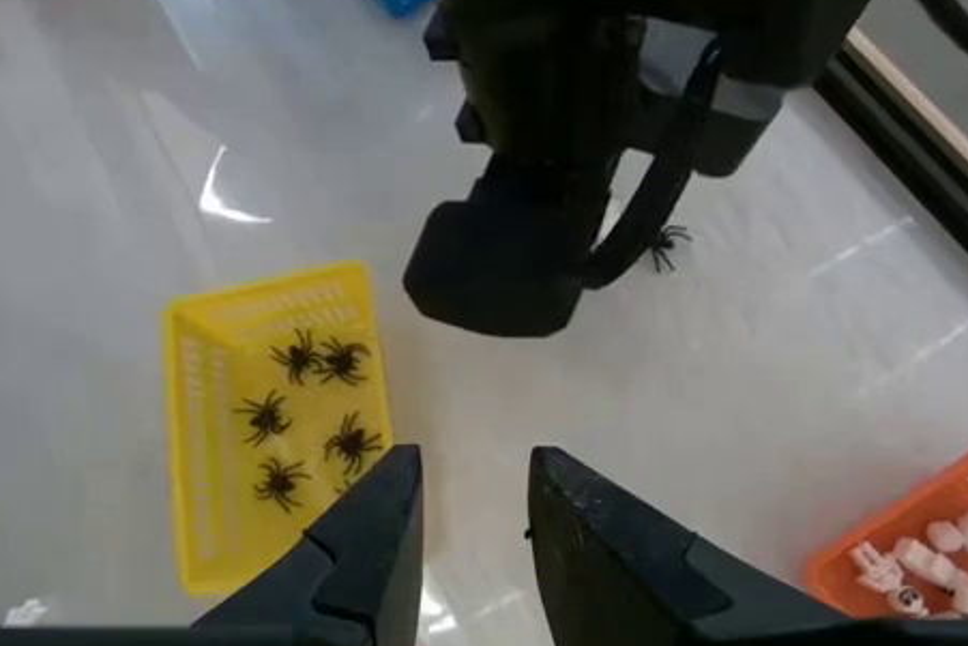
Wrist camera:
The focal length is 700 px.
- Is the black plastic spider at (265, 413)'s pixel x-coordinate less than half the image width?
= yes
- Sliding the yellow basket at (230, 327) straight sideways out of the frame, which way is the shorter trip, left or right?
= left
